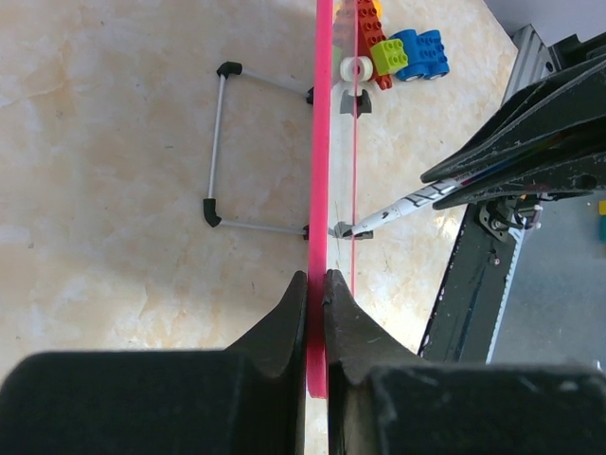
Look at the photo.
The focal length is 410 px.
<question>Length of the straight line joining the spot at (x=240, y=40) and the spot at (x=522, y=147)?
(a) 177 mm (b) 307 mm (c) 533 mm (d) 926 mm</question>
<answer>b</answer>
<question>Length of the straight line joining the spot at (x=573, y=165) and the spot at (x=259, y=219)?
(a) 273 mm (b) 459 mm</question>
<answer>a</answer>
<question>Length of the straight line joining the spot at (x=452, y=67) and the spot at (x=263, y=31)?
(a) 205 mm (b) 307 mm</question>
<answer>b</answer>
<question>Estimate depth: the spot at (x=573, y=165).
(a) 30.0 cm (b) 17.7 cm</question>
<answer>b</answer>
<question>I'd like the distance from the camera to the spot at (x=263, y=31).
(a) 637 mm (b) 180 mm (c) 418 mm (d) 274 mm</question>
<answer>c</answer>
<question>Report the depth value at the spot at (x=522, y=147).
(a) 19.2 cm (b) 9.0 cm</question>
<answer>a</answer>
